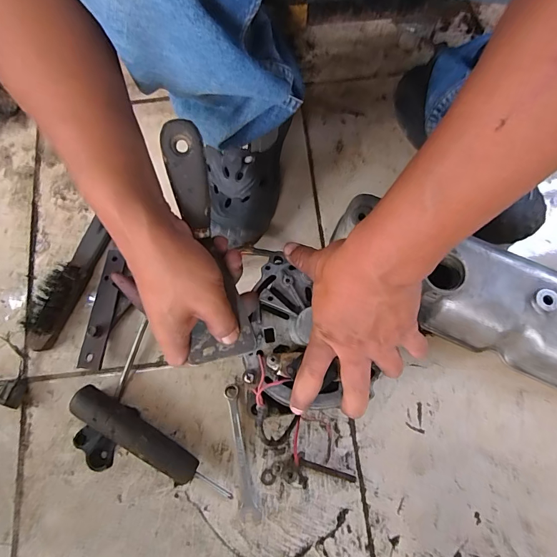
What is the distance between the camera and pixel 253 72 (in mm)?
272

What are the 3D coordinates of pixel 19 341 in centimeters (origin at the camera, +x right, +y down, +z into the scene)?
(-33.9, 8.2, 49.4)

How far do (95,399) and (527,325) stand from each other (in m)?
0.503

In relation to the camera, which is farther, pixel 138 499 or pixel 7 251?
pixel 7 251

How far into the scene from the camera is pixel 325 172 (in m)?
0.557

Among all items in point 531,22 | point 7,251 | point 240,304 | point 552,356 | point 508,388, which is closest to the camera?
point 531,22

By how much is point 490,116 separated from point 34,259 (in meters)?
0.564

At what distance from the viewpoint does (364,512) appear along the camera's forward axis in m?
0.434

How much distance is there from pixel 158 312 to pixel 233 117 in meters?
0.211

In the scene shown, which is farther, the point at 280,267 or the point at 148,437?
the point at 148,437

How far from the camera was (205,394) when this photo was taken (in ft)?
1.558

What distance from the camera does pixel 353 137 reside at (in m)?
0.571

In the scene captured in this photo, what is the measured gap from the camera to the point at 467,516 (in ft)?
1.424

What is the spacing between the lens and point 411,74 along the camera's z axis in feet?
1.772

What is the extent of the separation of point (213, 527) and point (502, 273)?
0.440m

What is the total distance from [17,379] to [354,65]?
663 mm

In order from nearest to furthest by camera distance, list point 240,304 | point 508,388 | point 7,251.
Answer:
point 240,304 < point 508,388 < point 7,251

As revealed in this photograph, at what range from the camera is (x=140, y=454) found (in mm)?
427

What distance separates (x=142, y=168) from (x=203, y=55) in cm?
8.5

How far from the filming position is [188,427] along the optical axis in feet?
1.520

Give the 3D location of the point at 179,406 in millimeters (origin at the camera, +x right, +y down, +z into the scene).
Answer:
(-124, 161, 473)

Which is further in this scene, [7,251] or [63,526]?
[7,251]

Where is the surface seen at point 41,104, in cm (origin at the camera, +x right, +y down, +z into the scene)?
(-15.4, -11.3, 24.5)
